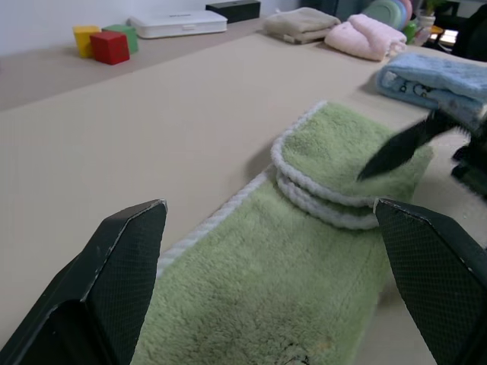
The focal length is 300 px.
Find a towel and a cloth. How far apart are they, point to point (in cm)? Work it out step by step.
Towel: at (362, 37), depth ≈ 60.0 cm
Cloth: at (305, 24), depth ≈ 62.6 cm
Gap across the image ≈ 11.7 cm
Depth gap = 62.6 - 60.0 = 2.6 cm
Straight-line distance = √(gap across the image² + depth gap²) = √(11.7² + 2.6²) = 12.0 cm
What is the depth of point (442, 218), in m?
0.075
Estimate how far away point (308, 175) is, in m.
0.243
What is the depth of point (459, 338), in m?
0.062
